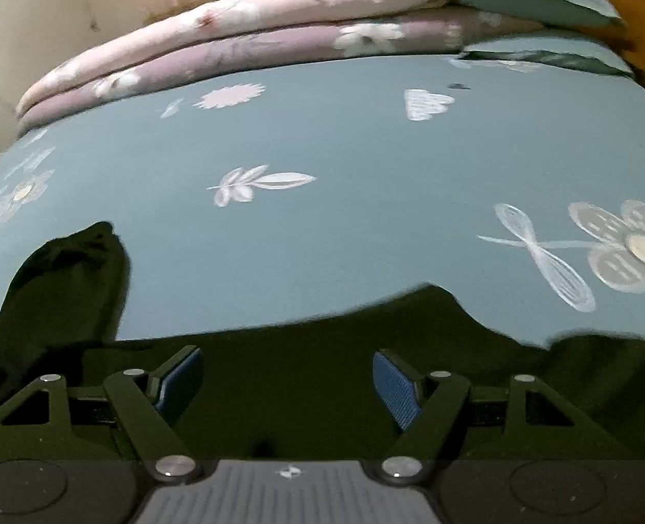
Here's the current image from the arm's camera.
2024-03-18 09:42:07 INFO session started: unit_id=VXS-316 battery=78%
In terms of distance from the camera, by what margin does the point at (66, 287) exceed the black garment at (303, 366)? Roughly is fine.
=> Around 10 cm.
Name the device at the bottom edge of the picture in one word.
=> Gripper
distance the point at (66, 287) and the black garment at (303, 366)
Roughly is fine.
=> Around 26 cm.
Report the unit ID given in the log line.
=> The unit ID is VXS-316.
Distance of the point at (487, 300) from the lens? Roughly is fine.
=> Around 24 cm.
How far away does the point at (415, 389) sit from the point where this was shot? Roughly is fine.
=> Around 10 cm.
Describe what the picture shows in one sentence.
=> A black gripper with two blue-padded fingers is in front of a rumpled dark cloth on a floral blue-grey sheet, with folded pink and mauve floral fabric at the far side.
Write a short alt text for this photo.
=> A gripper faces a dark cloth lying on a blue-grey bedsheet printed with flowers and leaves.
